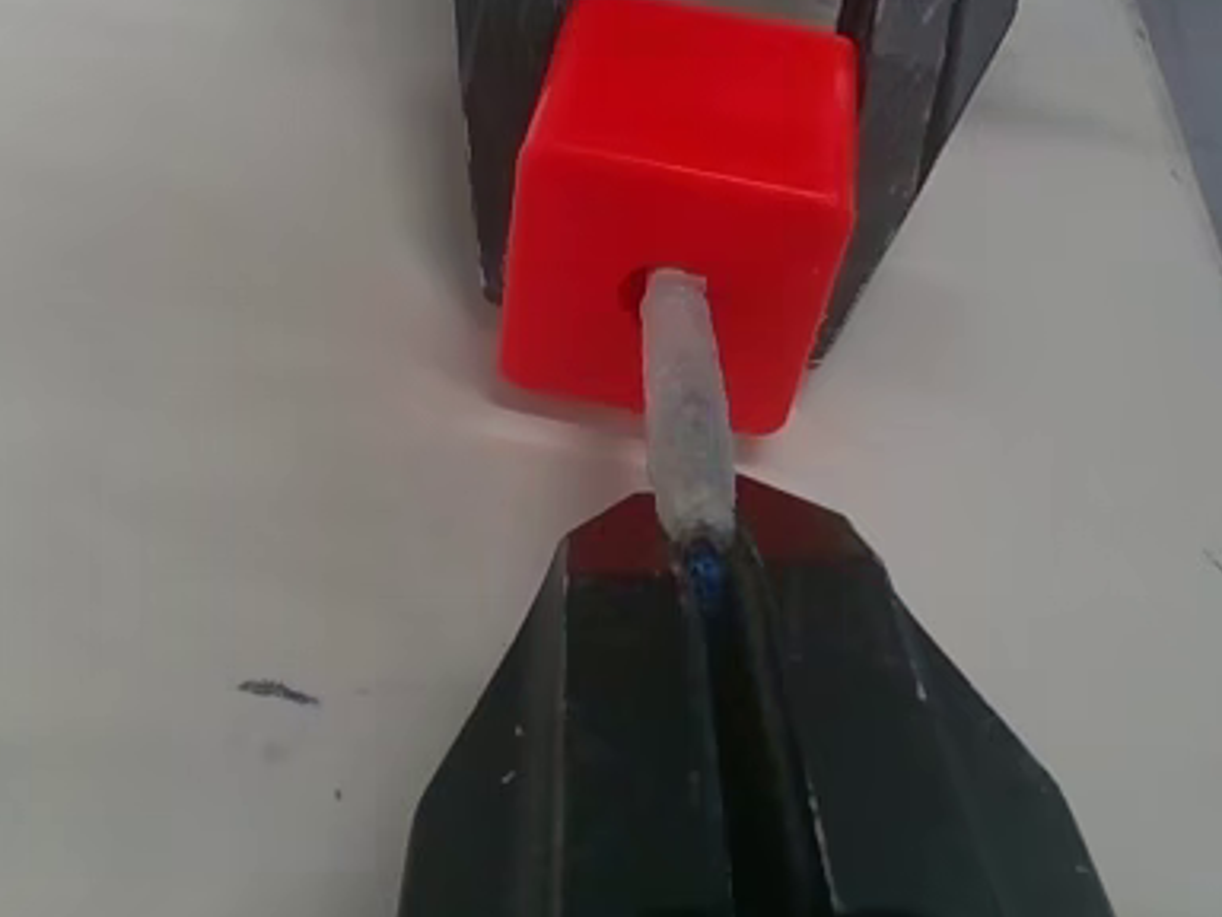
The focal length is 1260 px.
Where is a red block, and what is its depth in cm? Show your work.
Position in the image: (682, 224)
Edge pixels: (517, 180), (848, 243)
Size in the image = sqrt((848 - 517)**2 + (243 - 180)**2) = 337 px
Actual size ~ 2.9 cm
Depth = focal length * actual size / size in the image = 1260 * 2.9 / 337 = 10.8 cm
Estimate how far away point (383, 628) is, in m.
0.110
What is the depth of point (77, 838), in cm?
9.5
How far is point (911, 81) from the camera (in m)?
0.120
